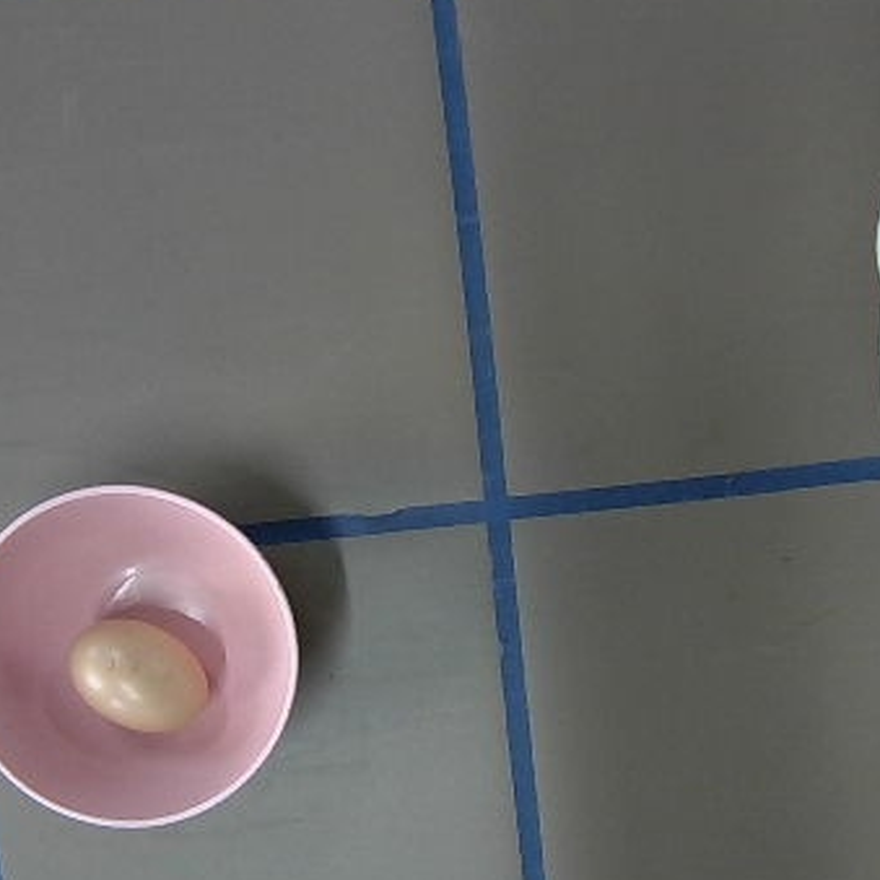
gripper aperture needed for the egg at <138, 673>? Measure in centimetres.

5.4 centimeters

How far away from the viewer does the egg at <138, 673> sit? Measure in centimetres.

48.9 centimeters

